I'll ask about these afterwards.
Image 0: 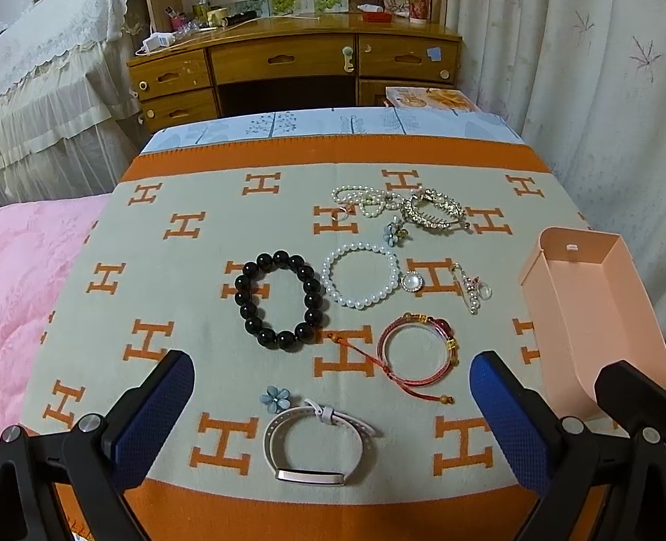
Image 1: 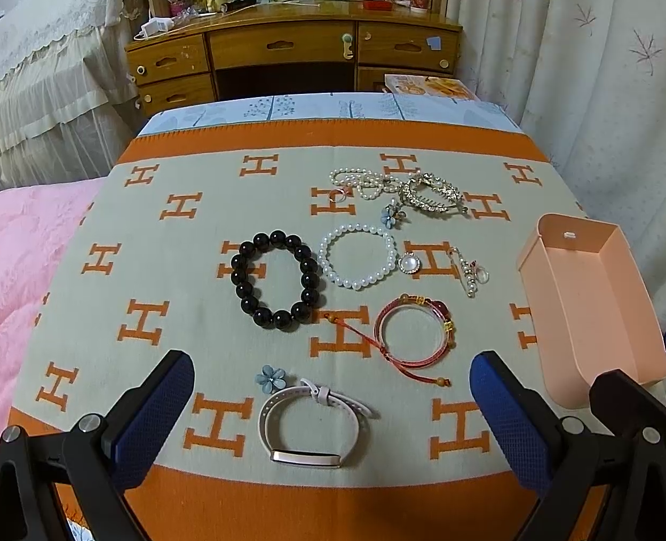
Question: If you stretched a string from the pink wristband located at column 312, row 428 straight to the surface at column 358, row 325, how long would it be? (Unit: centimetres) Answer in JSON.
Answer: {"answer_cm": 8.7}

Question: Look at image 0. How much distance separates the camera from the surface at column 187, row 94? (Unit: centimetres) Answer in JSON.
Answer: {"answer_cm": 98.0}

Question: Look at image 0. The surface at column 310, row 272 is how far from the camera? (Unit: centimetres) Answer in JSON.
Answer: {"answer_cm": 29.1}

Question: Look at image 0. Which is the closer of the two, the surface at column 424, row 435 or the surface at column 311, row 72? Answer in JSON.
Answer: {"answer": "surface at column 424, row 435"}

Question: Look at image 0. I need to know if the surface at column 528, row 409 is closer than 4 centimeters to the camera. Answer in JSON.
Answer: {"answer": false}

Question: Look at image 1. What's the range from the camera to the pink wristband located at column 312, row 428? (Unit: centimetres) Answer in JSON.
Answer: {"answer_cm": 20.7}

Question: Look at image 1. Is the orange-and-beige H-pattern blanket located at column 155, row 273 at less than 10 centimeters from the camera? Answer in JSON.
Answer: {"answer": false}

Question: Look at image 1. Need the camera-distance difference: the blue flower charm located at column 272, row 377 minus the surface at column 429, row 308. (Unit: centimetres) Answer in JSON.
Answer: {"answer_cm": -3.4}

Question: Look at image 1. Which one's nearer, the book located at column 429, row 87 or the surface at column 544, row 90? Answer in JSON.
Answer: {"answer": "surface at column 544, row 90"}

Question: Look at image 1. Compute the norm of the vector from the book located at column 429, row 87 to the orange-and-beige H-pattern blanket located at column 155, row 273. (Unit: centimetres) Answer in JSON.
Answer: {"answer_cm": 83.4}

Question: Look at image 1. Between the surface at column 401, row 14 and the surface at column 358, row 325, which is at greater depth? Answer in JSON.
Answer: {"answer": "surface at column 401, row 14"}

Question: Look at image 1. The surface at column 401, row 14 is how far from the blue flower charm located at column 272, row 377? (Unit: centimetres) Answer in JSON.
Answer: {"answer_cm": 115.1}

